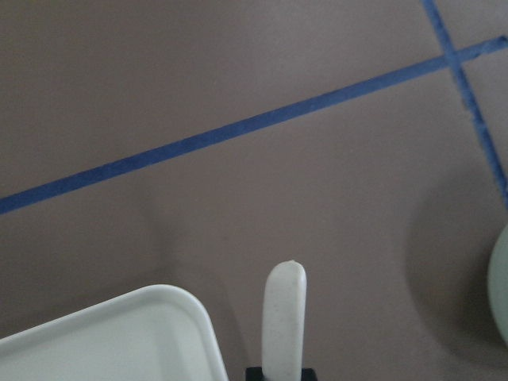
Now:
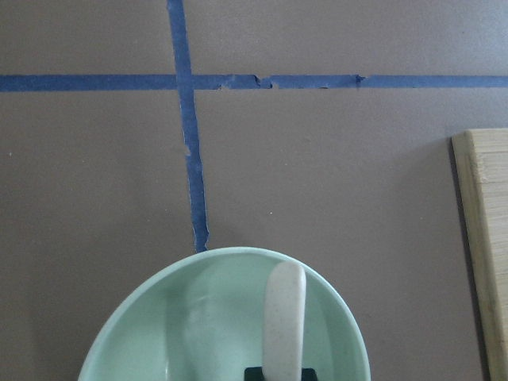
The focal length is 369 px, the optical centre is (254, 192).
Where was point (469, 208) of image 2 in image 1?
out of view
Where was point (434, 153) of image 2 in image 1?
out of view
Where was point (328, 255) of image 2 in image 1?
out of view
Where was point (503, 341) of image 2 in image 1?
out of view
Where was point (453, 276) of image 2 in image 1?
out of view
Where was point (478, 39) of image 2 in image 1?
out of view
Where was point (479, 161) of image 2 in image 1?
out of view
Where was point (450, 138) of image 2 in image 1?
out of view
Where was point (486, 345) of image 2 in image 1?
out of view
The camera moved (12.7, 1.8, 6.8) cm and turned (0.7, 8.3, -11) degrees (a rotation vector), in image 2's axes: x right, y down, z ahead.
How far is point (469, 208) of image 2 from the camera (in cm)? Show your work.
In image 1: out of view, so can't triangulate
Depth by eye ≈ 27.8 cm
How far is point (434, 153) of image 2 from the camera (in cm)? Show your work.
In image 1: out of view, so can't triangulate
Depth by eye ≈ 28.4 cm
